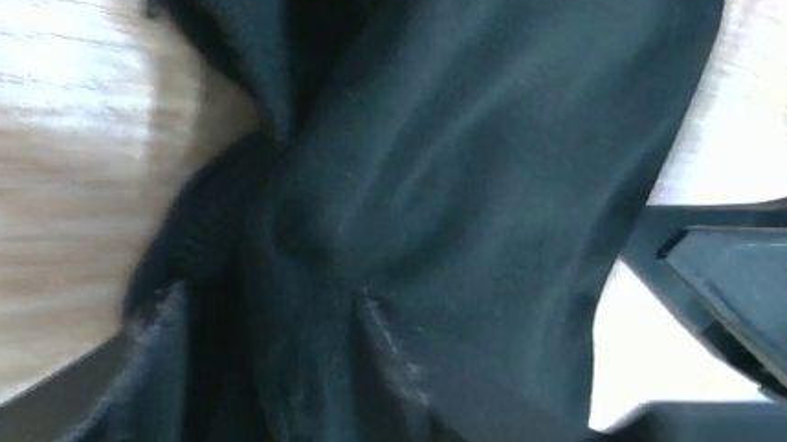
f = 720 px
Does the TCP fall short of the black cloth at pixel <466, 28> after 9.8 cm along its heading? No
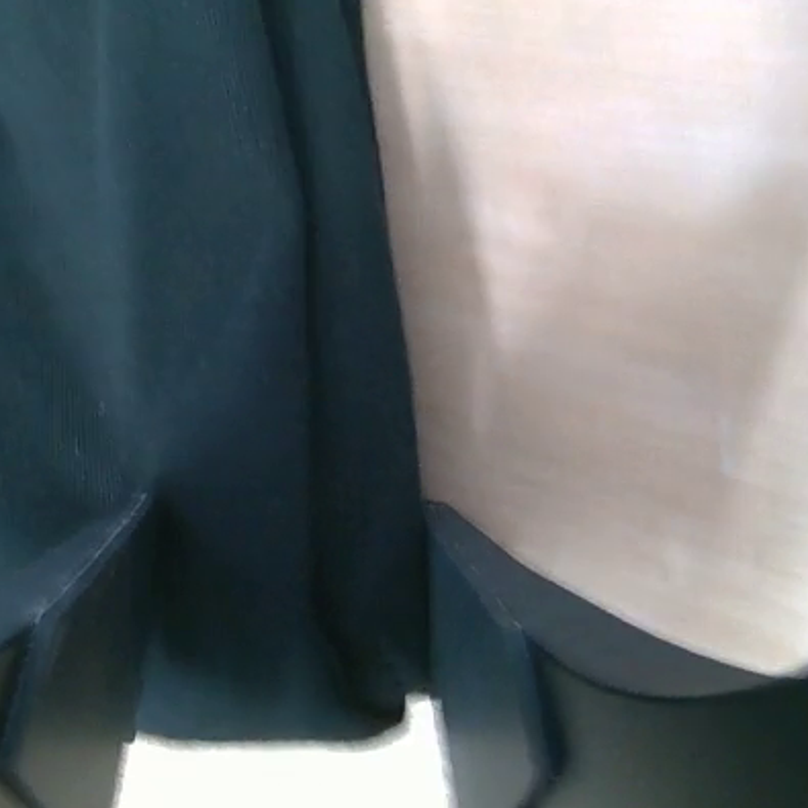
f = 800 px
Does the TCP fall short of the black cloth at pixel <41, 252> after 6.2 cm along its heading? No
